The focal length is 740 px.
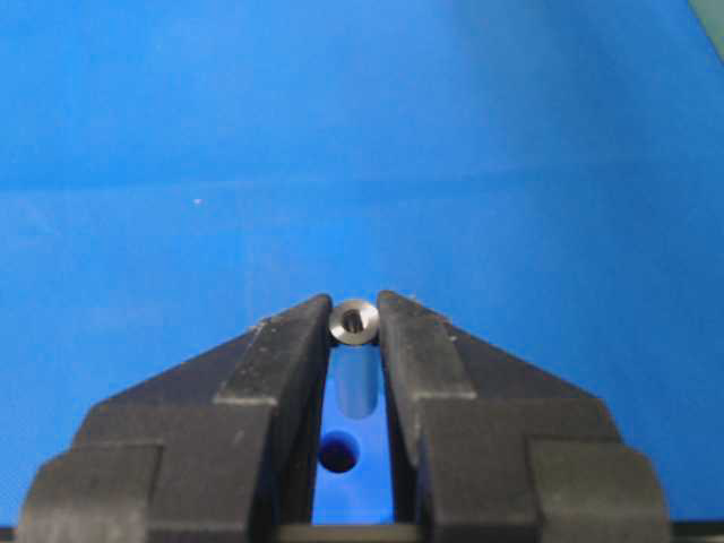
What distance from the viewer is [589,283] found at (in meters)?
0.32

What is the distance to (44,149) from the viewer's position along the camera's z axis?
34.2 cm

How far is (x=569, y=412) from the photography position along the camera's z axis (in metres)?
0.09

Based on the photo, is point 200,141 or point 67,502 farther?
point 200,141

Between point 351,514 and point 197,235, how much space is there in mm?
153

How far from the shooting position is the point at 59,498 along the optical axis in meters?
0.08

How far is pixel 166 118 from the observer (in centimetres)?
36.1

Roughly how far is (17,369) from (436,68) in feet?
0.84

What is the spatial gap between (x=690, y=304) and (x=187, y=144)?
24.1 cm

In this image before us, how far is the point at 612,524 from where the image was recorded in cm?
7.8

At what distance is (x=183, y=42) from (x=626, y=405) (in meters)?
0.29

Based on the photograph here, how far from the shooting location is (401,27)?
41.2 centimetres

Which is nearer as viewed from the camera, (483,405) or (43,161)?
(483,405)

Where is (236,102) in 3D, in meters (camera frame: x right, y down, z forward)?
(-0.061, -0.091, 0.371)

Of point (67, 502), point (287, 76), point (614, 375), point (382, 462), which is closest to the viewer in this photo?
point (67, 502)

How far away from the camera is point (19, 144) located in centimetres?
34.4

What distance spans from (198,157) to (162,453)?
279 millimetres

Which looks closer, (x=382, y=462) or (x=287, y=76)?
(x=382, y=462)

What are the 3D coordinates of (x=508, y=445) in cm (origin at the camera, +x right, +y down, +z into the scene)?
(1.7, 1.9, 8.5)

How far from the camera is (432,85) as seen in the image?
38.8 cm

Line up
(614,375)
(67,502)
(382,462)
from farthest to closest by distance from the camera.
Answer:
(614,375), (382,462), (67,502)

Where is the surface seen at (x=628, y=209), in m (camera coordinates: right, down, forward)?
(0.129, -0.034, 0.349)

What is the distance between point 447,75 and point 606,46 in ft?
0.32
